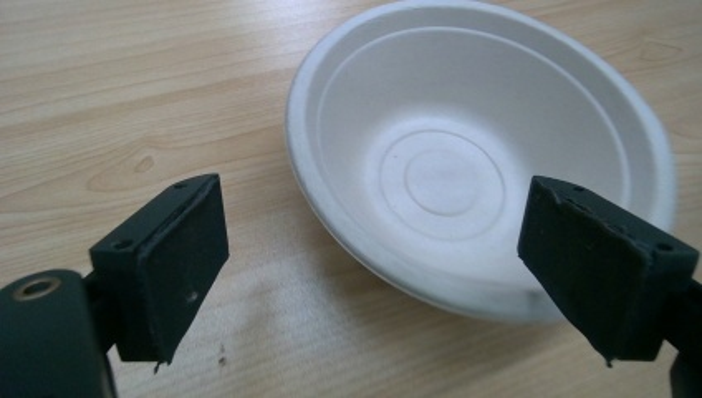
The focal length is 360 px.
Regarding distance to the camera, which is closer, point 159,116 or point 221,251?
point 221,251

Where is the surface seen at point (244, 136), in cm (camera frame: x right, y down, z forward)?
(-5.0, -2.9, 16.8)

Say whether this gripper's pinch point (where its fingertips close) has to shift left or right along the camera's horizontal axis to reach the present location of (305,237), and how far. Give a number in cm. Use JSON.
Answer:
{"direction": "left", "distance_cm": 2.8}

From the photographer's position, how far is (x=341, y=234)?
10.3 cm

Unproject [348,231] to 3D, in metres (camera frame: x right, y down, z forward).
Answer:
(-0.001, 0.009, 0.103)

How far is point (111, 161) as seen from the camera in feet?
0.52

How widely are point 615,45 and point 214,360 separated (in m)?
0.27

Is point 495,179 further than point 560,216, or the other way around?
point 495,179

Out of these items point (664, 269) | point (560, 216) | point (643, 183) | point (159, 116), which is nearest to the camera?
point (664, 269)

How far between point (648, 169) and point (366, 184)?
4.01 inches

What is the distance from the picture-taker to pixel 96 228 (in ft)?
0.47

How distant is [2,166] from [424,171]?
0.18m

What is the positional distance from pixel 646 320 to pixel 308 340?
9.8 cm

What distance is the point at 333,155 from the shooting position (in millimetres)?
145

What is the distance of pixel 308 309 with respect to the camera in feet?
0.44

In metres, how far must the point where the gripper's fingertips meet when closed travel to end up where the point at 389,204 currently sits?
0.04

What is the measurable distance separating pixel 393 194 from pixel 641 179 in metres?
0.09

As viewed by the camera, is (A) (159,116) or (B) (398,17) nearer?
(B) (398,17)

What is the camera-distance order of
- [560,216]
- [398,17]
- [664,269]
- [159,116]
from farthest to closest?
[159,116] → [398,17] → [560,216] → [664,269]

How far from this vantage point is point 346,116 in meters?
0.15

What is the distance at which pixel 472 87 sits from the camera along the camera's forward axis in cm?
17.0

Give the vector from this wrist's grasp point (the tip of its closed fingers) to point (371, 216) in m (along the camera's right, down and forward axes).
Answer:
(-0.001, 0.000, 0.040)

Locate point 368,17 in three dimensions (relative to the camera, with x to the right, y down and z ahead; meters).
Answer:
(0.007, -0.073, 0.144)

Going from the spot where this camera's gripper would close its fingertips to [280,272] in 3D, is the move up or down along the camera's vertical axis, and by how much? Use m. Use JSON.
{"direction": "down", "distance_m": 0.021}

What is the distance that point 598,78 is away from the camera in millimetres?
141

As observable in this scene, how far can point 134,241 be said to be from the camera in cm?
6.6

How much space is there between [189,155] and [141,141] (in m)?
0.02
